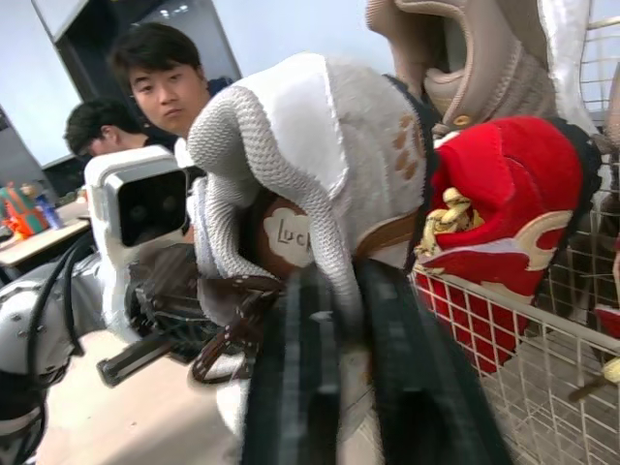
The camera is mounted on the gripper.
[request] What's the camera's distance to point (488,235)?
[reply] The estimated depth of point (488,235) from the camera is 0.160 m.
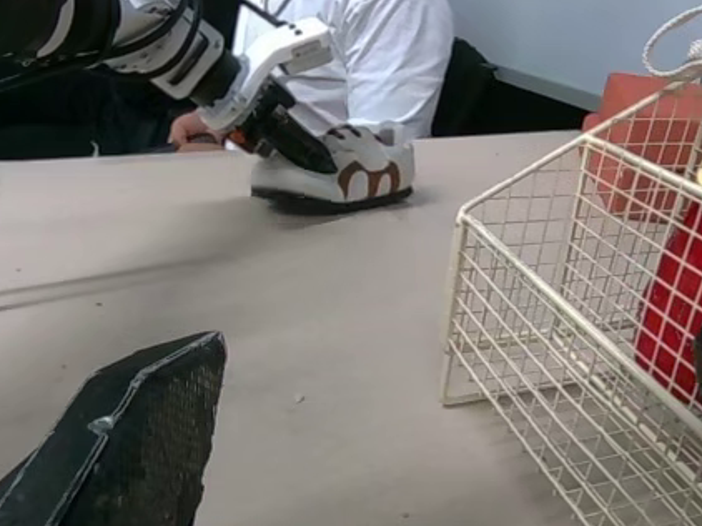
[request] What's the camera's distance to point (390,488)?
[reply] The estimated depth of point (390,488) from the camera is 0.288 m.
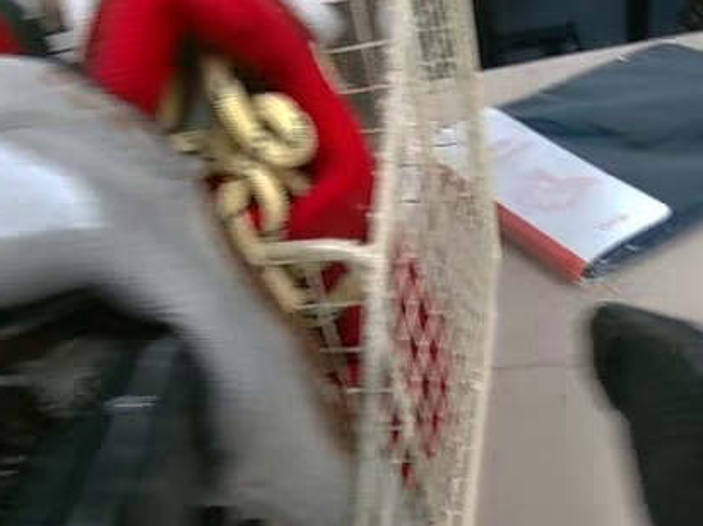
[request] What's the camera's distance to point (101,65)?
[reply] The estimated depth of point (101,65) from the camera is 0.123 m.
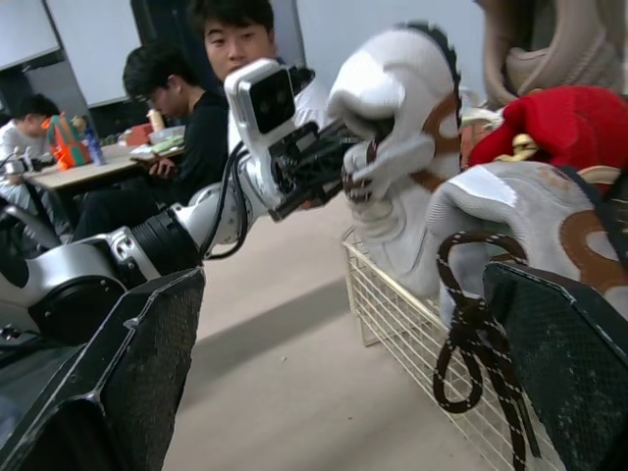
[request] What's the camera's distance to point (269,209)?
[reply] The estimated depth of point (269,209) from the camera is 0.330 m.
